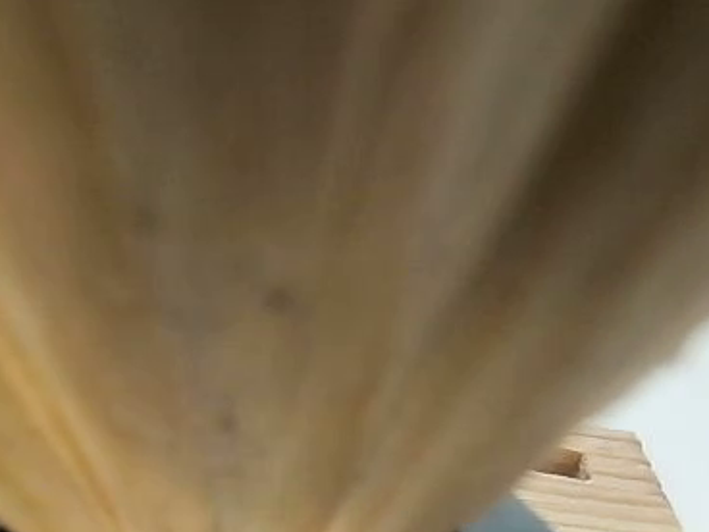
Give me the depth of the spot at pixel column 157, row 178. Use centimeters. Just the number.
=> 4.4
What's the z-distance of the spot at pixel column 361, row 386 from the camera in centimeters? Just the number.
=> 4.9
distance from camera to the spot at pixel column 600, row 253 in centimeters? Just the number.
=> 5.2
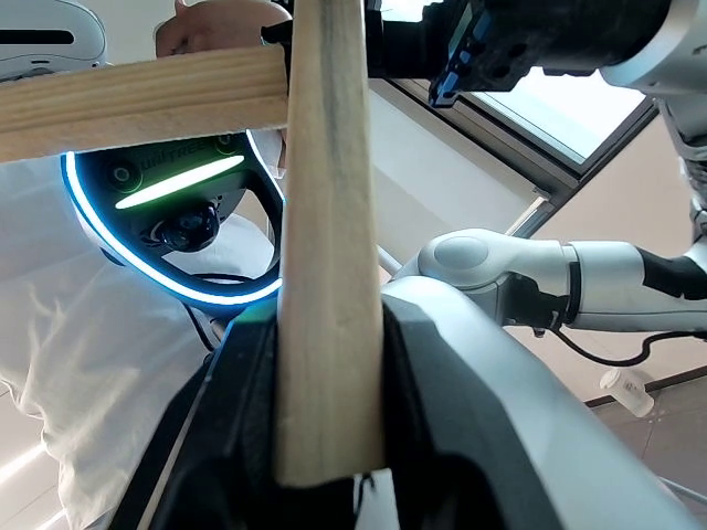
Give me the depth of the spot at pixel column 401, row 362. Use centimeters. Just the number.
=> 6.4
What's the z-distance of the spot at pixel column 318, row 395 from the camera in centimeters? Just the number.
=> 6.7
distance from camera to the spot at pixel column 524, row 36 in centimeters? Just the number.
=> 13.1
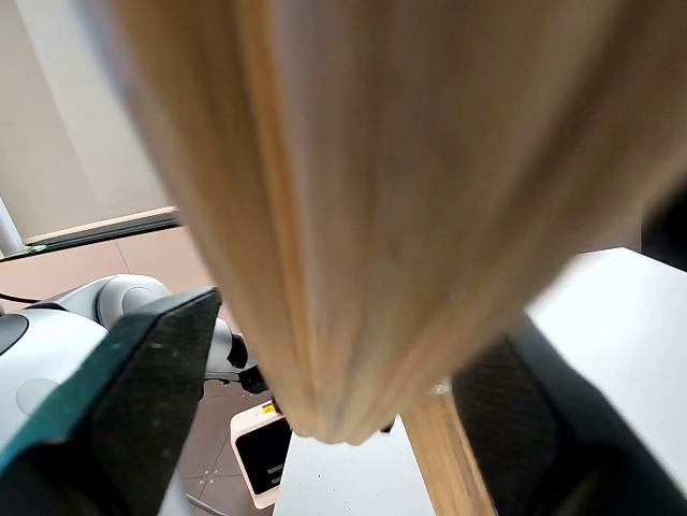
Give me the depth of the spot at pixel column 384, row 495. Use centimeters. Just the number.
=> 36.7
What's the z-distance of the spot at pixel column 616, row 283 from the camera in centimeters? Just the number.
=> 64.5
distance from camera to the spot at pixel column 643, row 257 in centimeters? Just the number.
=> 71.4
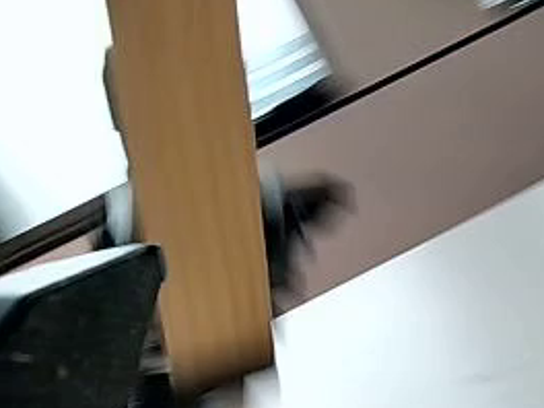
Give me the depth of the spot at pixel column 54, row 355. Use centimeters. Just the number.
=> 8.3
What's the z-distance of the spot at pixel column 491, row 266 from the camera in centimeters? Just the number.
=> 68.5
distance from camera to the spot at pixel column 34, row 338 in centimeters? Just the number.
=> 8.1
